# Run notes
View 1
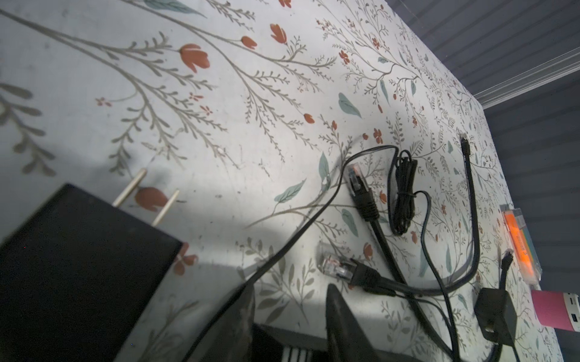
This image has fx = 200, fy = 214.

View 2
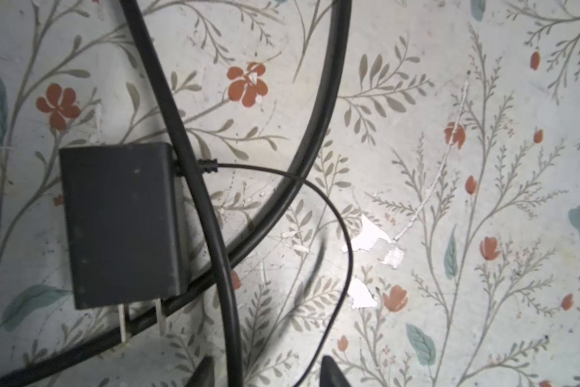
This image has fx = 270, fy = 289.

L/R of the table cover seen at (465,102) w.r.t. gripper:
Right.
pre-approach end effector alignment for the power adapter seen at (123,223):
Left by 1.8 in, then up by 1.8 in.
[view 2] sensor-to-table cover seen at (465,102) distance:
5.3 in.
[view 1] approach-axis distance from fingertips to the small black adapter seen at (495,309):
3.2 in.
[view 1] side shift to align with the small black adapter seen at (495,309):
Right by 9.4 in.
